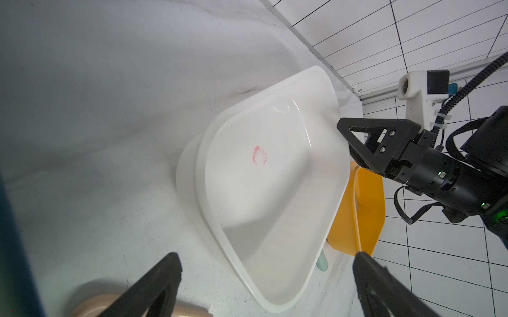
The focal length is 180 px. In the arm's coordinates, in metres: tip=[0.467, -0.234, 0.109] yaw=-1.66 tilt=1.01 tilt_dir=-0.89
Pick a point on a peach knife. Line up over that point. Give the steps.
Peach knife: at (90, 305)
Spot straight below the gripper: (187, 234)
Gap right in the picture ≈ -0.057 m
Gap up in the picture ≈ -0.027 m
Picture right, in the arm's axes = (cos(yaw), sin(yaw)) = (cos(-1.66), sin(-1.66)) = (-0.089, -0.996)
Picture up, in the arm's axes = (-sin(yaw), cos(yaw)) = (0.996, -0.089)
Move = gap right × picture right + gap up × picture up = -0.057 × (-0.089, -0.996) + (-0.027) × (0.996, -0.089) = (-0.022, 0.059) m
Goal = tip + move = (0.467, -0.234) + (-0.022, 0.059) = (0.445, -0.175) m
Length of the move = √((-0.022)² + 0.059²) = 0.063 m
Lined up before the move (within 0.02 m)? 0.063 ≥ 0.02, so no
